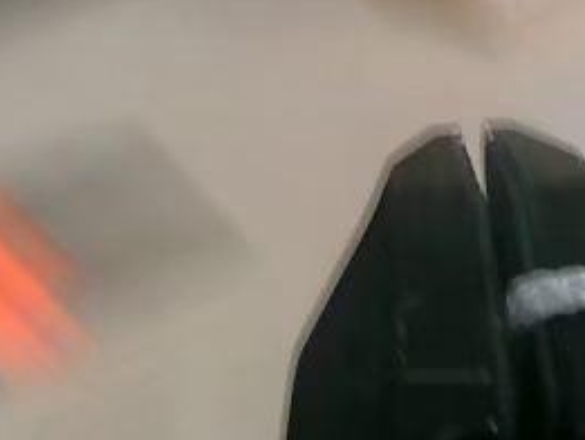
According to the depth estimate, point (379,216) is 3.0 inches from the camera.
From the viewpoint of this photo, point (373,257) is 2.8 inches away.
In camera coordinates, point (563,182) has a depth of 2.9 inches.
